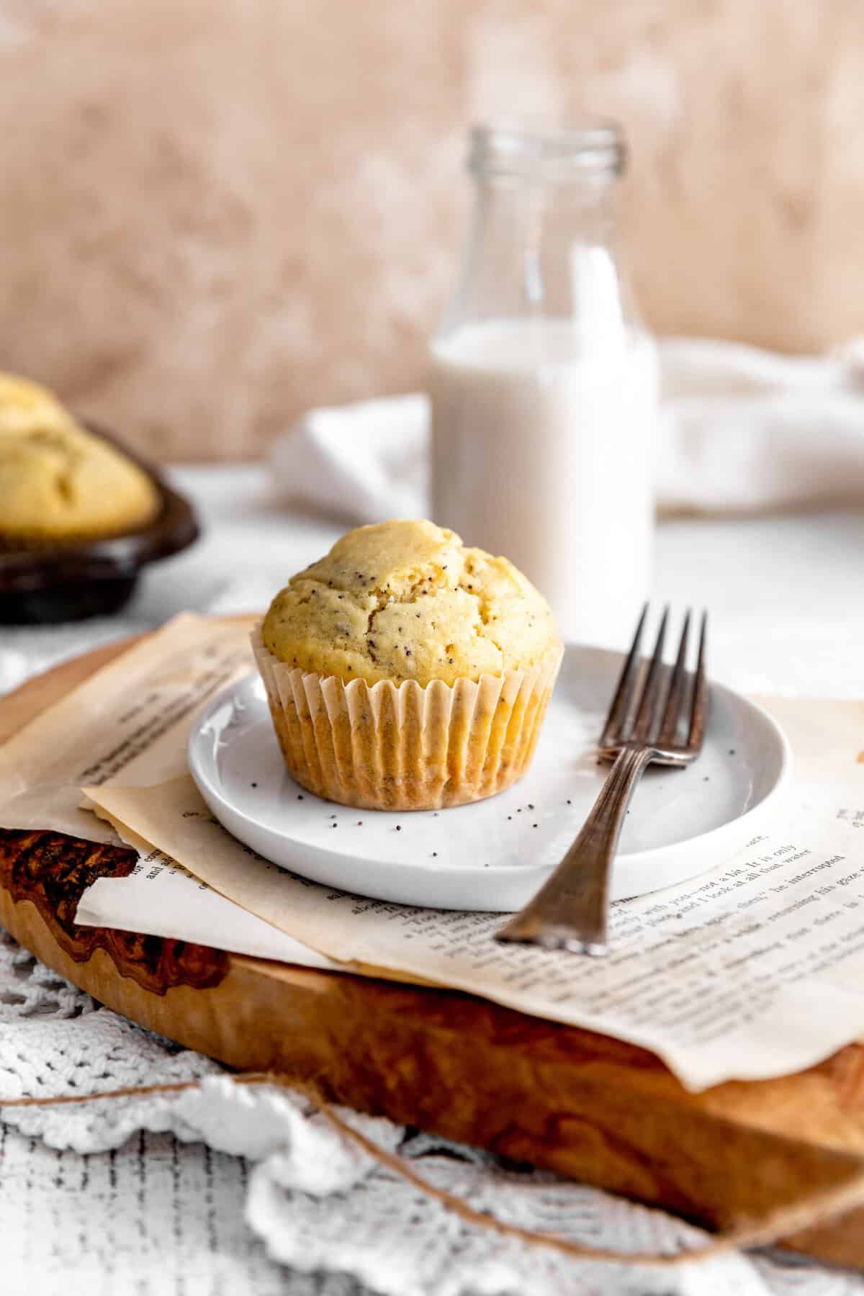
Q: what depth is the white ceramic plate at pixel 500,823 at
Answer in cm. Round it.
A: From where the picture was taken, the white ceramic plate at pixel 500,823 is about 53 cm away.
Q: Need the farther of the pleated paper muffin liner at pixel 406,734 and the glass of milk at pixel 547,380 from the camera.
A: Comparing the pleated paper muffin liner at pixel 406,734 with the glass of milk at pixel 547,380, the object at greater depth is the glass of milk.
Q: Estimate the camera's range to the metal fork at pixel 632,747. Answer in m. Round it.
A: The estimated depth of the metal fork at pixel 632,747 from the camera is 0.55 m.
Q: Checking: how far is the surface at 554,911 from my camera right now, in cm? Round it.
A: Along the camera's viewing axis, the surface at 554,911 is 45 cm out.
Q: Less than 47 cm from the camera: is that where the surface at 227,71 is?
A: No
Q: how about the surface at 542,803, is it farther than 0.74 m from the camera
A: No
